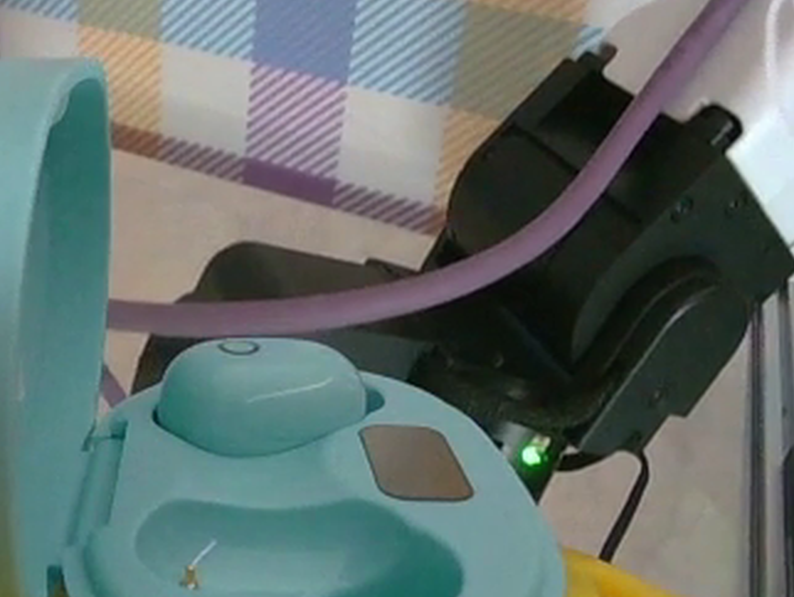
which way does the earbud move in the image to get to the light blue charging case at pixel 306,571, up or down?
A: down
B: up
A
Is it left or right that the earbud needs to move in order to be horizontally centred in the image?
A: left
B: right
B
